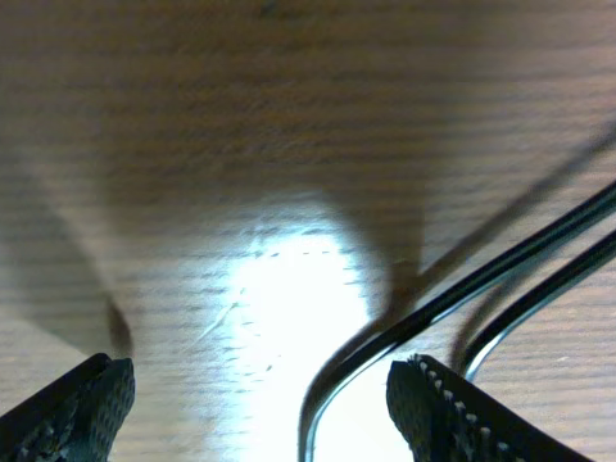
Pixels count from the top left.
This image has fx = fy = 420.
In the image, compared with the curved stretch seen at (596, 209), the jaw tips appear lower.
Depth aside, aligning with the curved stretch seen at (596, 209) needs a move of 6.9 centimeters right and 3.9 centimeters up.
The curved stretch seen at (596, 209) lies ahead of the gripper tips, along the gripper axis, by 0.7 centimeters.
